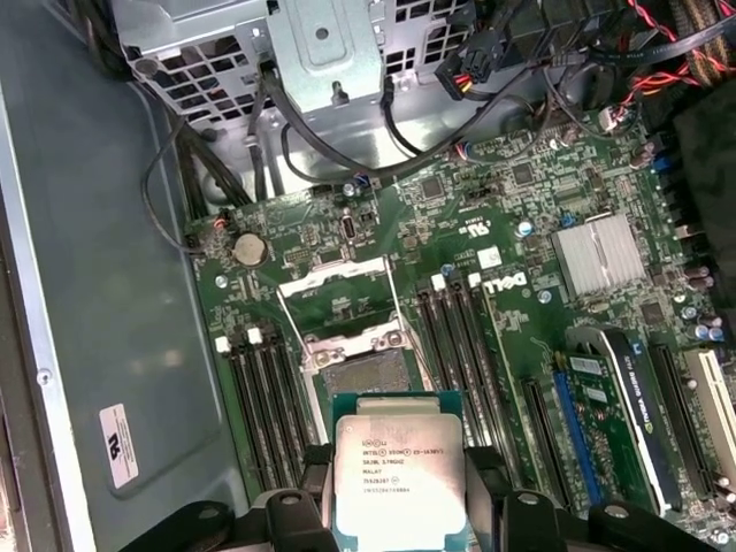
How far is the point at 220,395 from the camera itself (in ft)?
0.935

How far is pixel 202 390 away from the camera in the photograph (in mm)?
267

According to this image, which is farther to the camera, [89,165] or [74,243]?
[89,165]

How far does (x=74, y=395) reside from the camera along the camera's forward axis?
16.1 centimetres

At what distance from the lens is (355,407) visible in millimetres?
151

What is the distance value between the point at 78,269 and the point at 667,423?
0.327m

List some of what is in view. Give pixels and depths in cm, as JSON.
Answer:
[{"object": "green motherboard", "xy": [506, 277], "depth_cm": 28.6}, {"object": "open socket", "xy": [362, 373], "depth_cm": 28.2}, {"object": "thin silvery cpu cover", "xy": [359, 269], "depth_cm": 29.0}]

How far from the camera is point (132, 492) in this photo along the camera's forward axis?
0.587 ft

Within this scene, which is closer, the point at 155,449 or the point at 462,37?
the point at 155,449

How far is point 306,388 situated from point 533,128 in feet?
0.719

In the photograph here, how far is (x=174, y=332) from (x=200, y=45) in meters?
0.152

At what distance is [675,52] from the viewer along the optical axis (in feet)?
0.706

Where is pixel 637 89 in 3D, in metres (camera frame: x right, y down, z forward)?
(0.160, -0.114, 0.266)

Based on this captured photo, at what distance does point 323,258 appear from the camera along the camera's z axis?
292mm

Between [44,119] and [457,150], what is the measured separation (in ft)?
0.686

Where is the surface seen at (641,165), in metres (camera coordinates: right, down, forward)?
(0.174, -0.074, 0.287)

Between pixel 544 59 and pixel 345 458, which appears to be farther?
pixel 544 59

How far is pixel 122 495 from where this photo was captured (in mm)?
172
